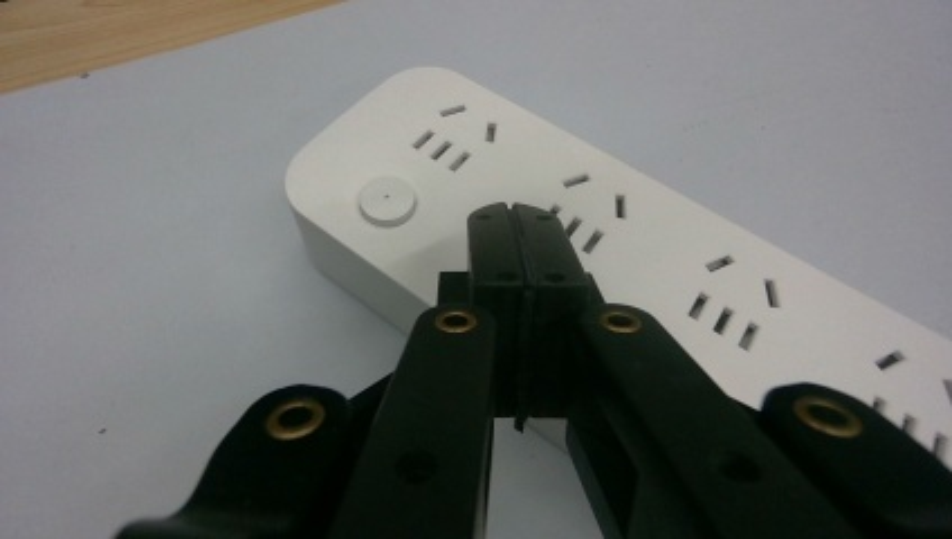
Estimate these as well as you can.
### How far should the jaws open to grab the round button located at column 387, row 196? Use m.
0.014 meters

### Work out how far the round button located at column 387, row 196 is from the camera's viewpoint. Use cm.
12.6 centimeters

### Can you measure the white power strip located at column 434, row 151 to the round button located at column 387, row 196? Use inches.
0.8 inches

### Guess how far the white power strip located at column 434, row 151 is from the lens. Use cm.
13.6 centimeters

